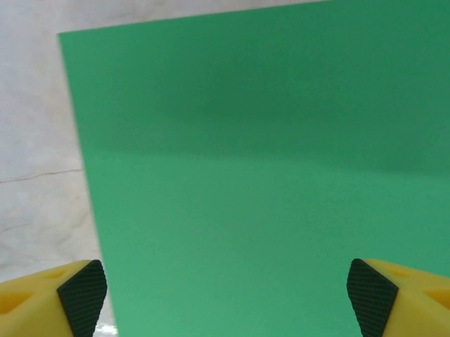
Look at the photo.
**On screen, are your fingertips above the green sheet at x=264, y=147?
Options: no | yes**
no

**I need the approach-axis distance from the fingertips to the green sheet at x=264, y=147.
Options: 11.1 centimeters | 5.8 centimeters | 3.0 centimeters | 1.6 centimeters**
5.8 centimeters

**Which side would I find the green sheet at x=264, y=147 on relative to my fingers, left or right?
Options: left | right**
right

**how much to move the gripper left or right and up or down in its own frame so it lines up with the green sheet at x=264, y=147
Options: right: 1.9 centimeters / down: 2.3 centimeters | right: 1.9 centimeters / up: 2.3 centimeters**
right: 1.9 centimeters / up: 2.3 centimeters

